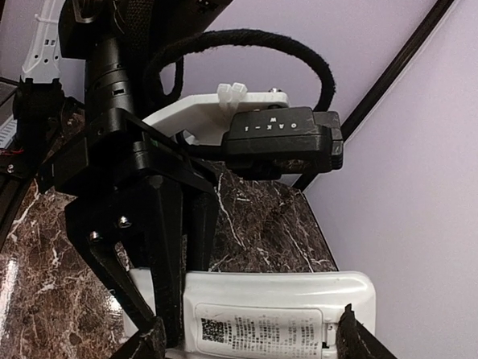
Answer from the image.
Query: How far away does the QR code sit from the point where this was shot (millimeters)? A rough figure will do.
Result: 110
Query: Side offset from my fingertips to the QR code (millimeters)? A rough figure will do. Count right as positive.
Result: -16
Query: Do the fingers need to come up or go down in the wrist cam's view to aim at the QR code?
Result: down
